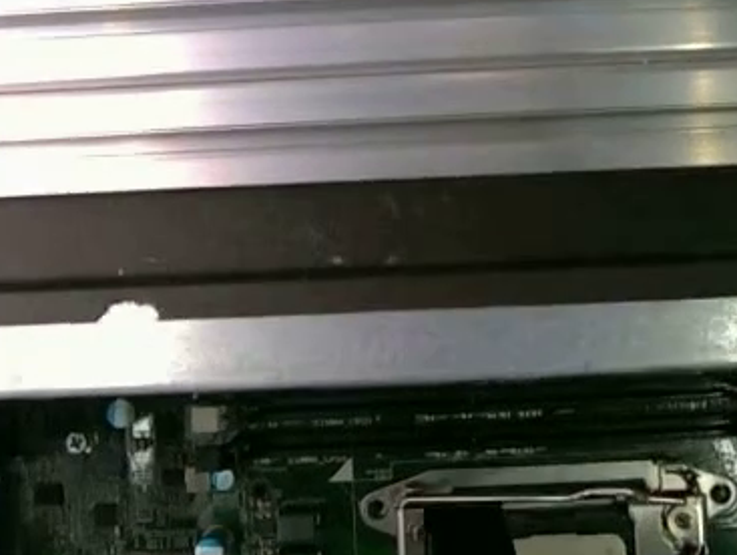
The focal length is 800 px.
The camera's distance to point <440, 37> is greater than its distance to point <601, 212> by 178 millimeters.
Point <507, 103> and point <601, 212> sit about 187 millimeters from each other.
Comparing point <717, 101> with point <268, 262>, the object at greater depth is point <717, 101>.
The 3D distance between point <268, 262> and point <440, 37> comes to 193 millimeters.
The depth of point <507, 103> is 249 millimeters.
